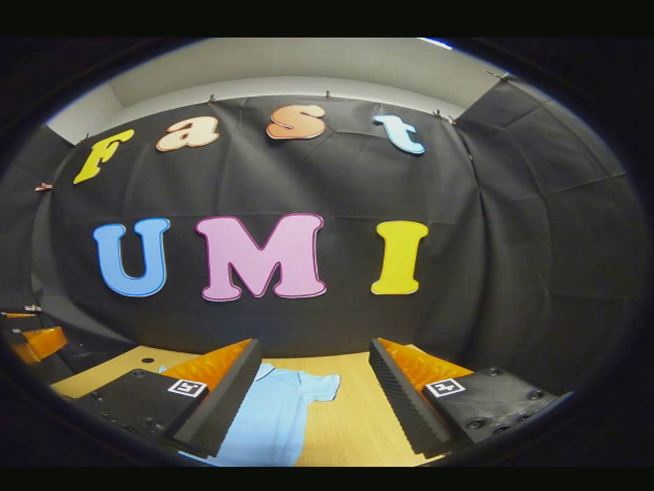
What's the distance to point 210,311 from the camera position? No need to be exact. Spell it out.
=> fifty-eight centimetres
Calculate the distance from the shirt at 279,413 to point 469,238. No need to be exact. Spell it out.
=> ninety-four centimetres
Which would the camera see as farther away: the shirt at 279,413 or point 268,128?
=> point 268,128
40 centimetres — is point 452,165 closer than that to the camera? Write 1 for yes and 0 for no.
=> 0
Identify the one closer to the camera: point 316,125 or point 469,238.
=> point 316,125
In this picture, how far from the camera is point 488,315? No need to be exact. Spell it out.
=> sixty-three centimetres
What distance separates point 452,165 from point 319,320? No need to be exact. Spell it out.
=> ninety centimetres
